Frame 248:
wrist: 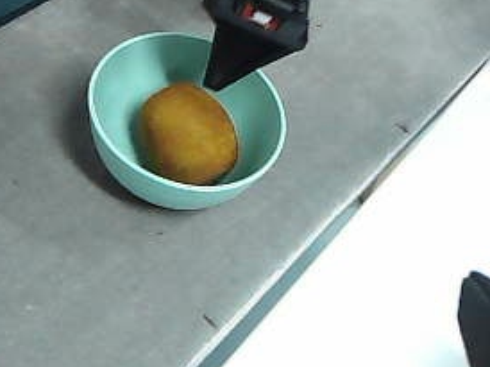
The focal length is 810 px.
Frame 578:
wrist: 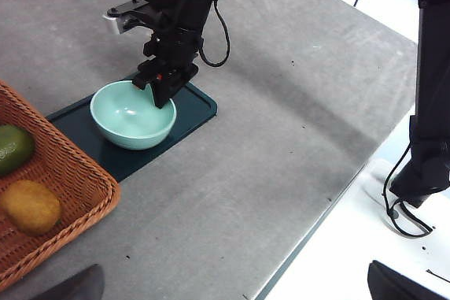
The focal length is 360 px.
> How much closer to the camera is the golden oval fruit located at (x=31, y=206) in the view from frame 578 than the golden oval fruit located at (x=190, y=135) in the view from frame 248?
0.066m
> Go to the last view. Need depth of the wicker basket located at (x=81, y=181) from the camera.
0.468m
